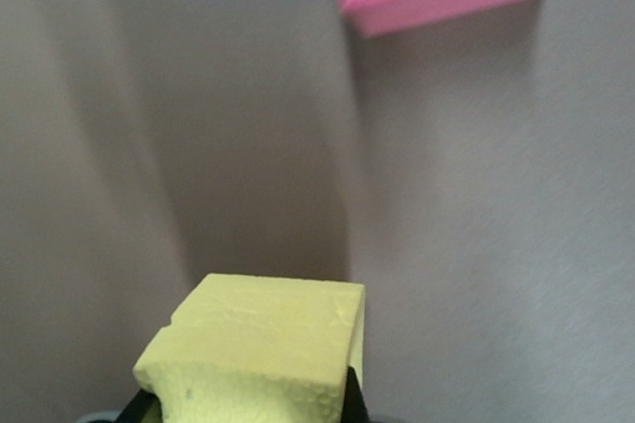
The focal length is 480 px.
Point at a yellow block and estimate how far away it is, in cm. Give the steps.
Position in the image: (247, 367)
Endpoints: (158, 396), (343, 396)
Size in the image = 343 - 158 = 185 px
Physical size ≈ 5.2 cm
Distance = focal length · physical size / size in the image = 480 · 5.2 / 185 = 13.5 cm
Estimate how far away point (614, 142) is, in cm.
16.4
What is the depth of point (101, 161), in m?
0.220
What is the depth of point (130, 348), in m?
0.245
